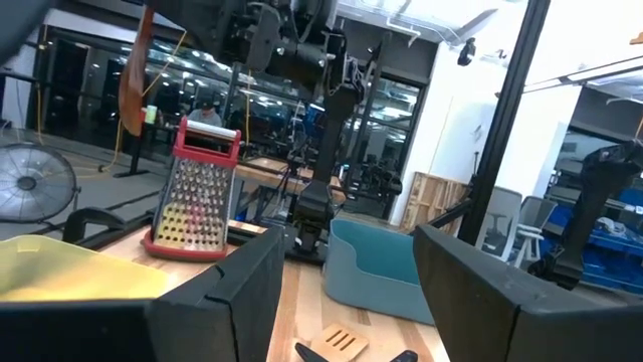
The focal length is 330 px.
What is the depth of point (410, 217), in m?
5.100
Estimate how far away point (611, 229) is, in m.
4.237
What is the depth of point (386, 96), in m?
4.926
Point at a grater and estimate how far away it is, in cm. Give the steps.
Location: (196, 191)
Edges: (180, 260), (220, 127)
Apparent size = √((220 - 180)² + (260 - 127)²) = 139 px
Real size ≈ 25.5 cm
Depth = focal length × real size / apparent size = 330 × 25.5 / 139 = 60.5 cm
